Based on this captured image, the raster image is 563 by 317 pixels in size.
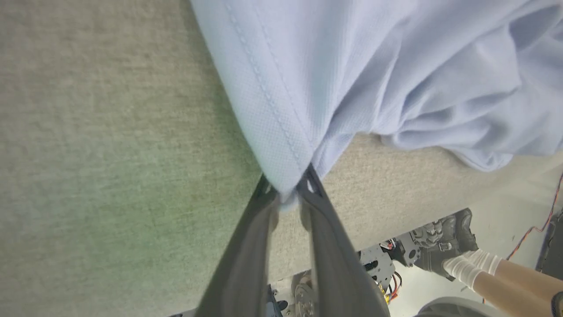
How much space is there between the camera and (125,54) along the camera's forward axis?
76 millimetres

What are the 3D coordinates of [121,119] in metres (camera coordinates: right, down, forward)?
(-0.061, -0.012, 0.083)

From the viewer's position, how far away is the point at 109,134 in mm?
83

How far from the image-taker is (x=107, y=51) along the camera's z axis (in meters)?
0.074

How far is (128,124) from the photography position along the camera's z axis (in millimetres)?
84

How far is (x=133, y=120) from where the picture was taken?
0.276 ft

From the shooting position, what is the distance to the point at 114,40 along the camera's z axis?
0.240 ft

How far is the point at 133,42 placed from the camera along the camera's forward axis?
7.4cm

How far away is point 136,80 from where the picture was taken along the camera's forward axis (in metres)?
0.079

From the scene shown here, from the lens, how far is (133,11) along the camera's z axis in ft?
0.239

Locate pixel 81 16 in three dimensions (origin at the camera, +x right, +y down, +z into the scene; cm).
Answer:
(-6.3, -4.3, 6.5)
